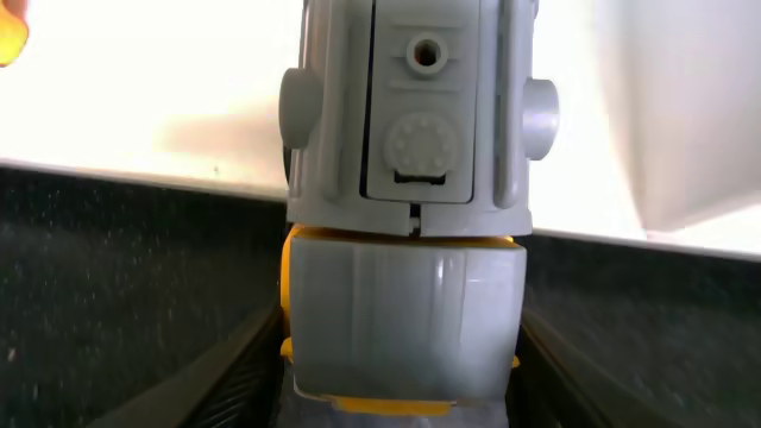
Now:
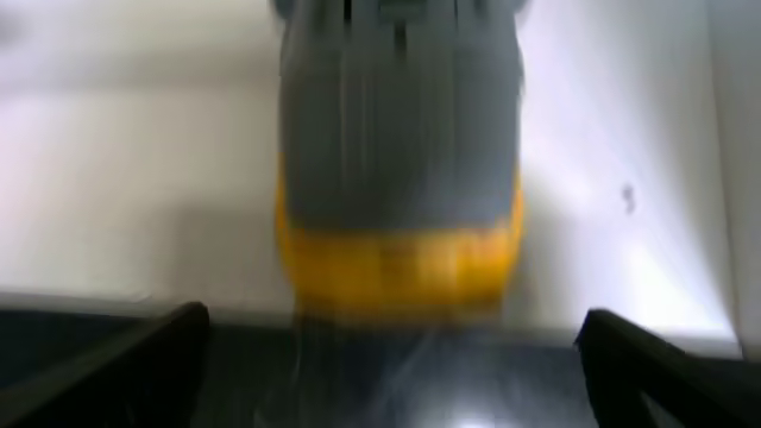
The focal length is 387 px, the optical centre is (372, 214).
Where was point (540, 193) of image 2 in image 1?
hidden
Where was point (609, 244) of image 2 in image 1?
[553, 164]
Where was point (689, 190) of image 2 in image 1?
[615, 131]
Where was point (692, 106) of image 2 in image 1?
[619, 73]
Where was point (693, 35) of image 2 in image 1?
[620, 25]
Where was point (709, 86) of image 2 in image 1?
[631, 60]
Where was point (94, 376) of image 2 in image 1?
on the gripper
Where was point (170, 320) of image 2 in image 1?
on the gripper
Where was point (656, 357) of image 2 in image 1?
on the gripper
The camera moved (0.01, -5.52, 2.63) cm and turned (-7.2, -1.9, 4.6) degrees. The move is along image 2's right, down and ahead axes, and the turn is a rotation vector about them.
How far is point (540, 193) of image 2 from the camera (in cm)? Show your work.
Same point in image 1: hidden, so can't triangulate
Depth ≈ 12.6 cm
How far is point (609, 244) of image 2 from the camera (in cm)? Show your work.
Same point in image 1: (553, 164)
Lens distortion: small
With the camera's turn undone = (553, 164) rotated by (7.2, 1.9, -4.6) degrees = (567, 97)
Shift in y = 97 − 244 = -147 px
Pixels from centre = 97 − 214 = -117 px
Depth = (focal length × move down − pixels from centre × move ahead) ÷ shift = (387 × (-5.52) − (-117) × 2.63) ÷ (-147) = (-2136.24 − (-307.71)) ÷ (-147) = -1828.53 ÷ (-147) = 12.4 cm
